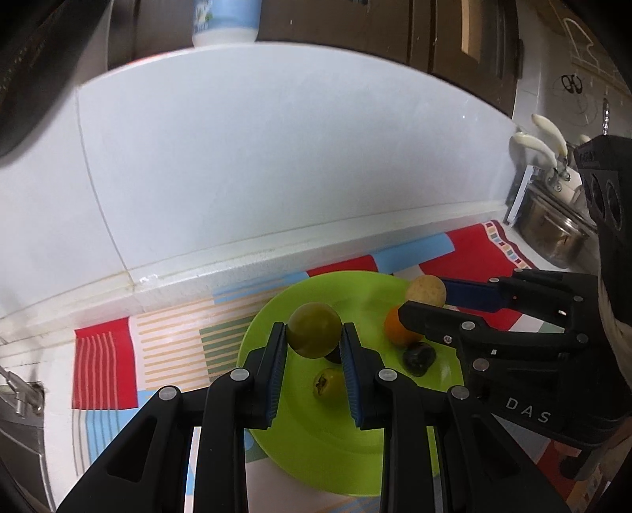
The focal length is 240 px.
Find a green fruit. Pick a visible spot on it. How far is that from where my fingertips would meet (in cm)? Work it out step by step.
Where the fingertips would meet: pixel (312, 330), depth ≈ 13.1 cm
Green fruit: pixel (315, 326), depth ≈ 10.8 cm
Ahead = object depth − fingertip depth = 10.8 − 13.1 = -2.3 cm
Right of the fingertips ≈ 0.1 cm
Down from the fingertips ≈ -0.8 cm
Total distance = √(ahead² + right² + down²) = √((-2.3)² + 0.1² + (-0.8)²) = 2.4 cm
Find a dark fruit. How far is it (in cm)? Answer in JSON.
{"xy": [420, 355], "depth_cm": 17.9}
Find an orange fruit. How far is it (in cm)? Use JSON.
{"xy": [395, 332], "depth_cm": 20.1}
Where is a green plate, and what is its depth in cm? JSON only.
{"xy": [315, 440], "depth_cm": 14.2}
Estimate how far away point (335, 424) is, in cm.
15.7
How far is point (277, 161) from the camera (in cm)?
20.0
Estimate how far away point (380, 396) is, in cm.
7.2
